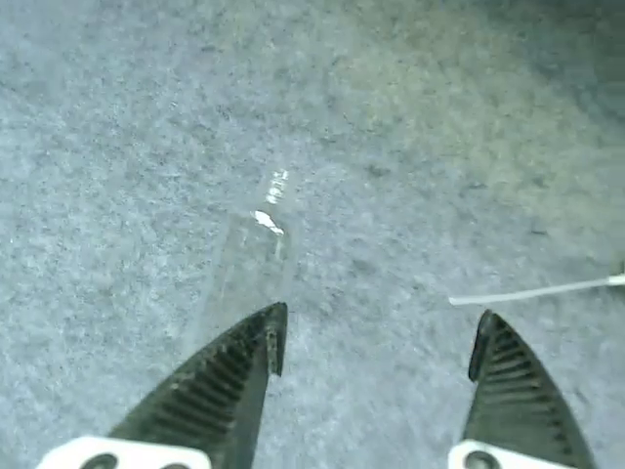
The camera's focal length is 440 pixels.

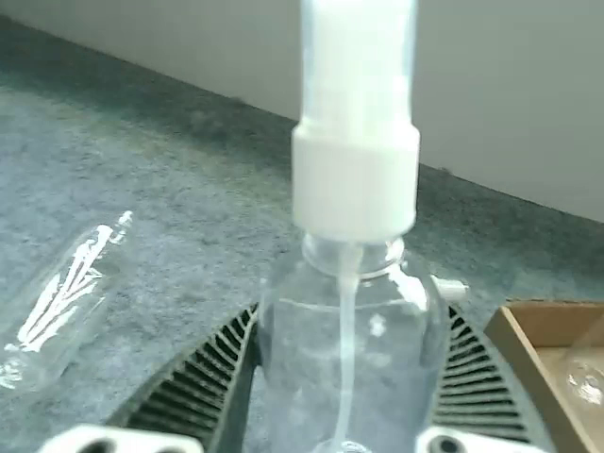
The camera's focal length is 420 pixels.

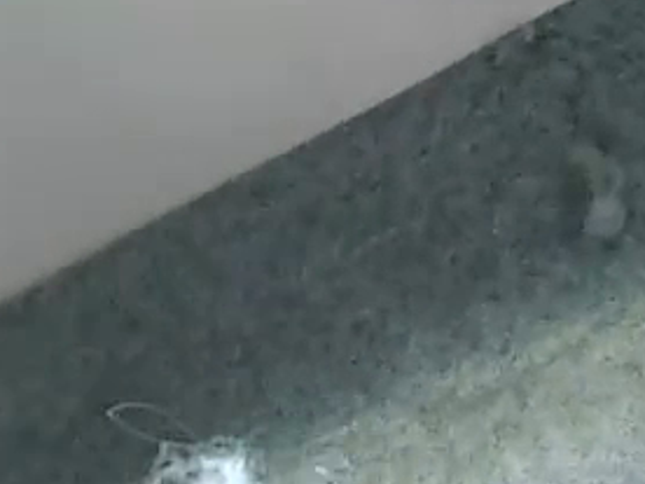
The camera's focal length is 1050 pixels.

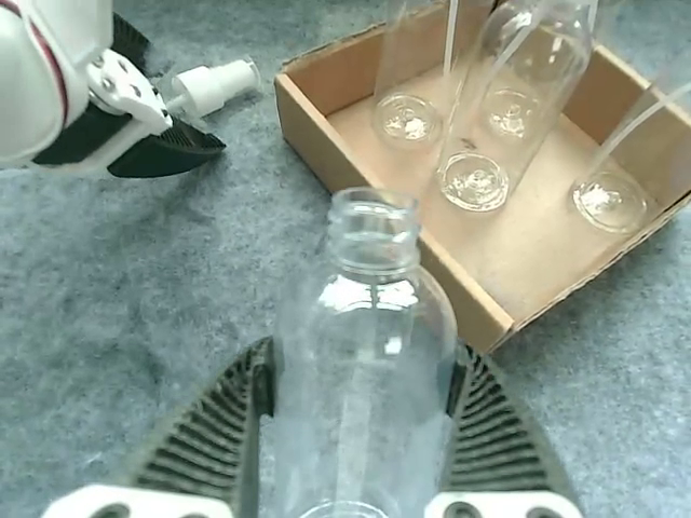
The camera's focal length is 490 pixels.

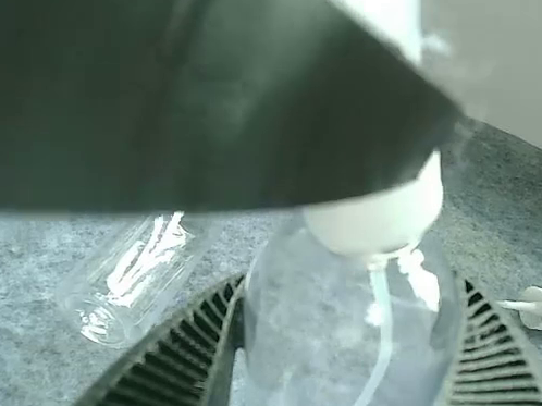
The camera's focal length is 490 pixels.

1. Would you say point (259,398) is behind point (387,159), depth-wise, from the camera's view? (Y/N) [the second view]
Y
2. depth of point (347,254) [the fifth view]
I'd say 3.4 inches.
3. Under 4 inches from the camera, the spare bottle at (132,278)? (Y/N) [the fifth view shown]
N
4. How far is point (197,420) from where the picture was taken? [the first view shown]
I'd say 3.3 inches.
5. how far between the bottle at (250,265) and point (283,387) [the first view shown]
Looks like 2.7 inches.
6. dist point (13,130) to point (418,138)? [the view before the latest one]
They're about 7.2 inches apart.
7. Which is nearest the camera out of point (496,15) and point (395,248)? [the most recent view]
Point (395,248) sits closer.
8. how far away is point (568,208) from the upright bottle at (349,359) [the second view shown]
About 16.6 inches, straight-line.
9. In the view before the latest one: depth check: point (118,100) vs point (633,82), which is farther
Looks like point (633,82).
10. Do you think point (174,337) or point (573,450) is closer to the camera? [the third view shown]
Point (573,450).
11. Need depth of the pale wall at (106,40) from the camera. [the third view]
Its depth is about 15.2 inches.
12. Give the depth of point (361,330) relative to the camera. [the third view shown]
Around 15.5 inches.
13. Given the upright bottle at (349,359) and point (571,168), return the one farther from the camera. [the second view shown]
It's point (571,168).
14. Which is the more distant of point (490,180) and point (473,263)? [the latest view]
The more distant is point (490,180).
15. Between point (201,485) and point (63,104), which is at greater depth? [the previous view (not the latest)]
It would be point (63,104).
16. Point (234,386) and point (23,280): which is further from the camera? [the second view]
My answer is point (23,280).
